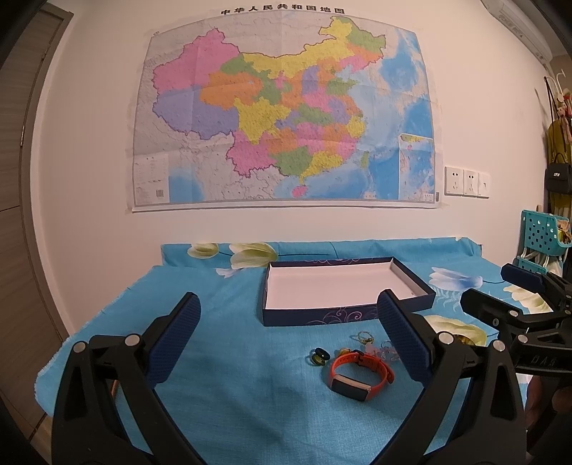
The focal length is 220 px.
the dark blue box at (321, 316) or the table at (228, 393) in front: table
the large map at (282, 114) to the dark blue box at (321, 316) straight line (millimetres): 463
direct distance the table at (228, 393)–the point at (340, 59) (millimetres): 735
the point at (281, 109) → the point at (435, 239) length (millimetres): 580
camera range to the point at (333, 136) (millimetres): 511
